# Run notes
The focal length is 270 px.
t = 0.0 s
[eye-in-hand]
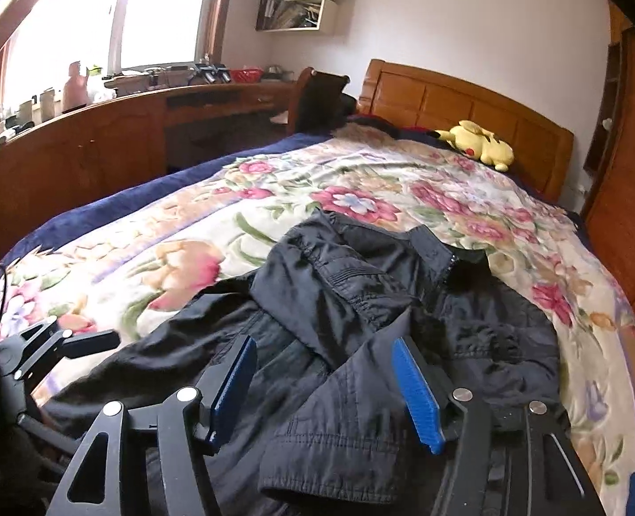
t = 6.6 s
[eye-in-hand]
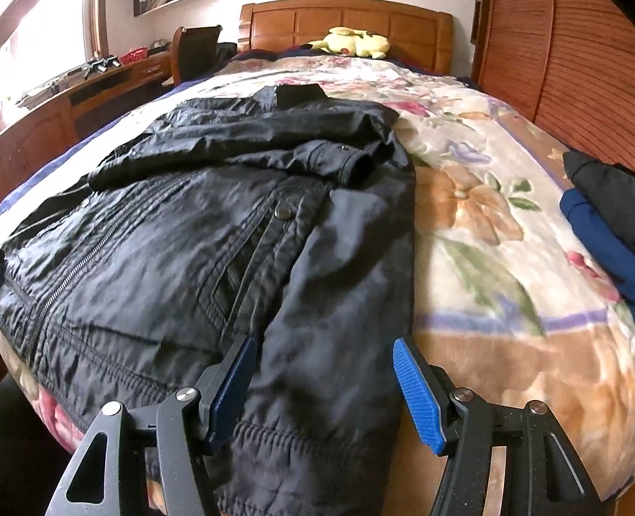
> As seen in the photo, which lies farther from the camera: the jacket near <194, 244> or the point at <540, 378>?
The jacket near <194, 244>
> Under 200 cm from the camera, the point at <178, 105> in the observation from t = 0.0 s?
Yes
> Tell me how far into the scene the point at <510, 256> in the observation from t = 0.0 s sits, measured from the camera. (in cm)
Roughly 57.4 cm
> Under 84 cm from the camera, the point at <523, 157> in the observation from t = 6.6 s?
Yes
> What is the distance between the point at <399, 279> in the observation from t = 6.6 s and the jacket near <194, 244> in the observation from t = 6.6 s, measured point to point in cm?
Roughly 14.2 cm
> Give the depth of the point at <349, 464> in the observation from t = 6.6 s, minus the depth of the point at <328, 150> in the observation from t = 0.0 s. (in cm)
-94.8 cm
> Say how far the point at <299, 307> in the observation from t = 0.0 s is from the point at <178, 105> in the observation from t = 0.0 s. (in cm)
Roughly 118.5 cm
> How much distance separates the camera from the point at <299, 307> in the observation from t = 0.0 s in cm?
Roughly 32.0 cm
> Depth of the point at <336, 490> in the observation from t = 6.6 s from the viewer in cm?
Roughly 8.6 cm
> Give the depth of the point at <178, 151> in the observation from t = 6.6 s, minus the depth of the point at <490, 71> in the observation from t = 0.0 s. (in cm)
-85.8 cm
